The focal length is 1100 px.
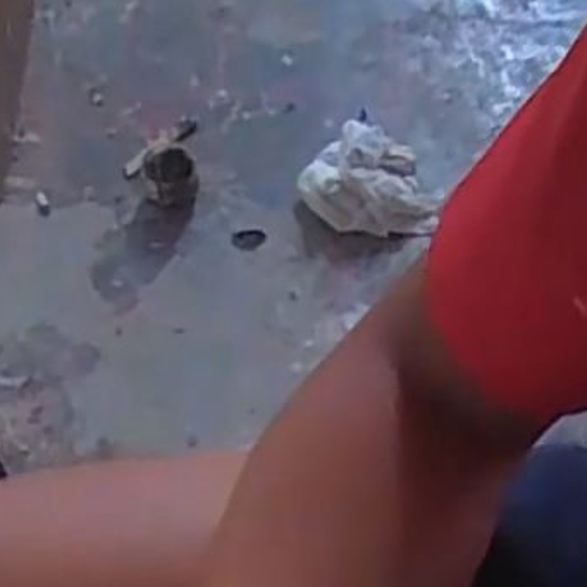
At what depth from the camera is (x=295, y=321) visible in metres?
1.084

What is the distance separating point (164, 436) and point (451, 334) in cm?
67.4

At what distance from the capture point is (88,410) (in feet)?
3.351

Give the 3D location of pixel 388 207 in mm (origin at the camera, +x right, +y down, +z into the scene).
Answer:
(98, -89, 1139)

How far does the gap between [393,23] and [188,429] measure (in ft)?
1.990

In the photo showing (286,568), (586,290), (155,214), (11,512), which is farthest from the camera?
(155,214)

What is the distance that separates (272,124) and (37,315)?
0.341 meters

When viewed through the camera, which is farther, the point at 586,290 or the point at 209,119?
the point at 209,119

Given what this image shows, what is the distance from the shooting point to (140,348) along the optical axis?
41.93 inches

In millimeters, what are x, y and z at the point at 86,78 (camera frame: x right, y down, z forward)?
(-234, -244, 1279)

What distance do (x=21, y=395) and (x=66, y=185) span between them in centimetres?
24.9

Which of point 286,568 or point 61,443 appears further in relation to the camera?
point 61,443

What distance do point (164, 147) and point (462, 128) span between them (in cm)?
32.7

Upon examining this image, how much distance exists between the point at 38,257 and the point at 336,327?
309 millimetres

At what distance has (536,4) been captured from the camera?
54.39 inches

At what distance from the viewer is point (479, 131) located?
1.217m

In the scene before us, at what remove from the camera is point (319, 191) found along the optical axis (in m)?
1.140

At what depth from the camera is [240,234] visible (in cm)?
114.3

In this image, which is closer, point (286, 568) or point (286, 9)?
point (286, 568)

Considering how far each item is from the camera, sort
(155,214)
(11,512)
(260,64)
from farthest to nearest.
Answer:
(260,64)
(155,214)
(11,512)

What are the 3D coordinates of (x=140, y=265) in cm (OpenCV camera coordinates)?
(-15.4, -2.7, 112.1)

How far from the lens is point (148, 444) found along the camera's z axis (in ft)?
3.318

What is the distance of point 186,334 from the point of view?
3.529 ft
